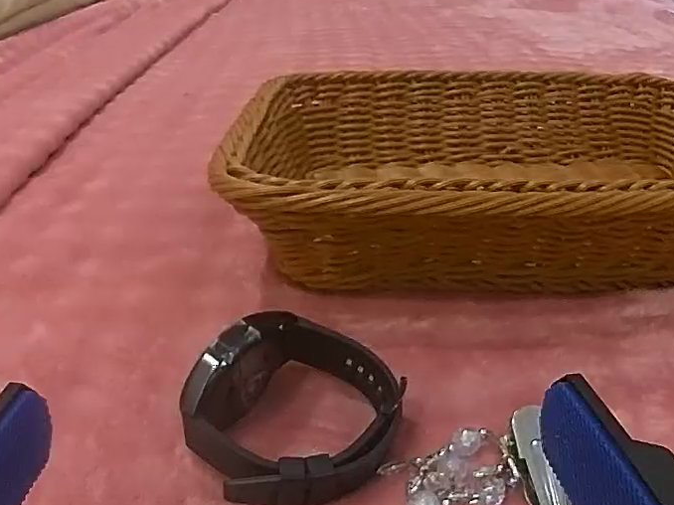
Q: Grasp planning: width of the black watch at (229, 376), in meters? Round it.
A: The black watch at (229, 376): about 0.07m.
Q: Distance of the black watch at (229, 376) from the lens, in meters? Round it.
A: Depth: 0.18m.
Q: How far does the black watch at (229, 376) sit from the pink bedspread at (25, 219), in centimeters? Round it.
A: Estimated: 22cm.
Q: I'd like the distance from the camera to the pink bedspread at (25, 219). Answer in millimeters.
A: About 348mm from the camera.
